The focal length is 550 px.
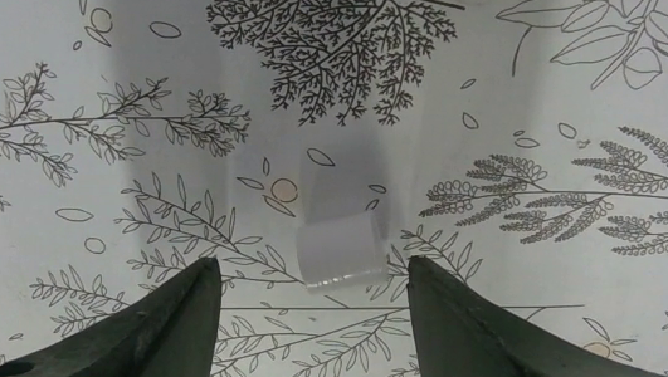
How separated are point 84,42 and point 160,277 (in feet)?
0.234

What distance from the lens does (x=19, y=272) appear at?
6.60 inches

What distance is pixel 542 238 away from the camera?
0.153 m

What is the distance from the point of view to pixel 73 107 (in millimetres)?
145

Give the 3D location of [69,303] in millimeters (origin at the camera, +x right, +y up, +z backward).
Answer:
(-86, -37, -172)

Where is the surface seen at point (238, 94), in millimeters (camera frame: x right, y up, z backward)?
(-25, 24, -142)

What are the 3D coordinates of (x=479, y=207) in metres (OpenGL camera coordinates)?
(0.040, -0.005, -0.151)

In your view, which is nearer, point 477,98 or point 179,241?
point 477,98

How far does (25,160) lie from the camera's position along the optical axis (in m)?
0.152

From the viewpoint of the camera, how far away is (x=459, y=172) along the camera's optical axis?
0.482 ft

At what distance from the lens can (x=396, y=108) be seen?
5.55 inches

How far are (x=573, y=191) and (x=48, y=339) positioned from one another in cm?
17.1

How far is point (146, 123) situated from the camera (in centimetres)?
14.6

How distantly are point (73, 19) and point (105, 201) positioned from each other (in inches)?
2.01

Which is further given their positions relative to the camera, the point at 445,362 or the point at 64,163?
the point at 64,163

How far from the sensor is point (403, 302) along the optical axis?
0.164 meters

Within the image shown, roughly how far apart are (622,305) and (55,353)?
0.492ft

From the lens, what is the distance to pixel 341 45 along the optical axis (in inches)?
5.34

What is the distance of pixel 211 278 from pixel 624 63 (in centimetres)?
11.4

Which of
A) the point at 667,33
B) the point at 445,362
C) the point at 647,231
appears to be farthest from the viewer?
the point at 647,231

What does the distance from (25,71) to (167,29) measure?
42 mm

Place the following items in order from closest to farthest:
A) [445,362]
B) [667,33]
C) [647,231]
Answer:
[445,362] < [667,33] < [647,231]

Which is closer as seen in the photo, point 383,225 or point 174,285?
point 174,285
